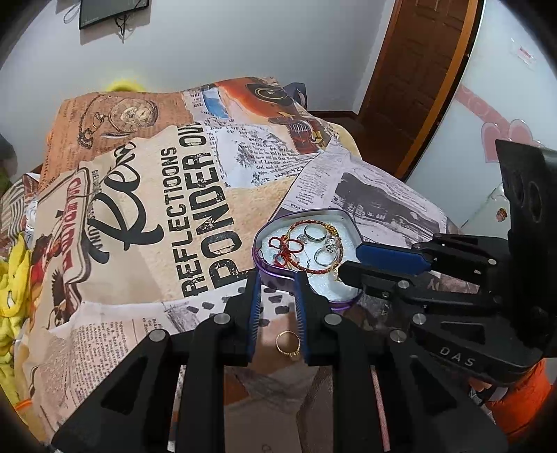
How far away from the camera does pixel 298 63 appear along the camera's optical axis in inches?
50.01

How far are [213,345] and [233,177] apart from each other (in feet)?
0.72

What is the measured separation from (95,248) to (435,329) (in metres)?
0.27

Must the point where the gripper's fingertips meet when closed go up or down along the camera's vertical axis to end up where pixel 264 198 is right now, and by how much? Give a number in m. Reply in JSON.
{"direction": "up", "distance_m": 0.066}

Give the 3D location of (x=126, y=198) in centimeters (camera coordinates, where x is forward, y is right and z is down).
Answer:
(20.9, -18.4, -3.2)

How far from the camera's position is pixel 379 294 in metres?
0.11

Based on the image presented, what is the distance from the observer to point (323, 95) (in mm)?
1638

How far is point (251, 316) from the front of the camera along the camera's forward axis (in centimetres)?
8.5

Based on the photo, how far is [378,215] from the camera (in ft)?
0.83

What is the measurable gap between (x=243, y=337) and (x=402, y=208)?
0.909ft

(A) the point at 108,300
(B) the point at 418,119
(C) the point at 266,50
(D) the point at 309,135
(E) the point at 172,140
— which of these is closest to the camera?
(A) the point at 108,300

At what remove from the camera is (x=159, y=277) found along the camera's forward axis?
17.0 cm

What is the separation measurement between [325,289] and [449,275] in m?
0.10

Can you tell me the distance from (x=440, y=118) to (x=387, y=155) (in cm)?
86.4

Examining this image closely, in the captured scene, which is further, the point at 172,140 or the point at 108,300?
the point at 172,140

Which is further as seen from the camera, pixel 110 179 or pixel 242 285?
pixel 110 179

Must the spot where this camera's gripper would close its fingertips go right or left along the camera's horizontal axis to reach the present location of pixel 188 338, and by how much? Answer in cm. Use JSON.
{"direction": "left", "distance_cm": 3.6}

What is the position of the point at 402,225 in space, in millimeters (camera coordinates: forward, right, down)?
(242, 159, 1)

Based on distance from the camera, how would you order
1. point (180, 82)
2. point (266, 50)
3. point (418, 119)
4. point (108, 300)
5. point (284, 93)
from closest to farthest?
1. point (108, 300)
2. point (284, 93)
3. point (180, 82)
4. point (266, 50)
5. point (418, 119)

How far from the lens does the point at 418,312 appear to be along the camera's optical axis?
3.23 inches

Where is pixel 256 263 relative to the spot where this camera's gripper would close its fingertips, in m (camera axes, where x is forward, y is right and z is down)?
(0.042, -0.018, -0.003)

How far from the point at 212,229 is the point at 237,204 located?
0.131 feet

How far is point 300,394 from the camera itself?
11.9 cm

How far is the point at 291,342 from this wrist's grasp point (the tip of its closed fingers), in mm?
62

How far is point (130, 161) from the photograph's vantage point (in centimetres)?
23.6

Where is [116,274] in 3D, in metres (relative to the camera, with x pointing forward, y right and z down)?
(0.152, -0.150, 0.046)

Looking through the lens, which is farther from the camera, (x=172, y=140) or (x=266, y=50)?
(x=266, y=50)
